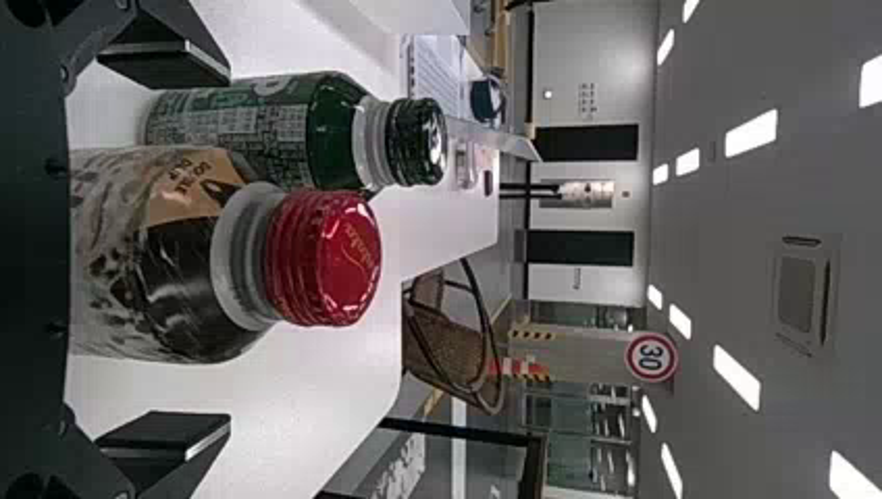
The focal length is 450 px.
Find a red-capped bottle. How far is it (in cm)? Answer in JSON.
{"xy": [215, 254], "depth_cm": 12.0}
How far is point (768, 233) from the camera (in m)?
3.924
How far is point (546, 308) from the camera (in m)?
10.406
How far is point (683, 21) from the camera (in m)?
7.375
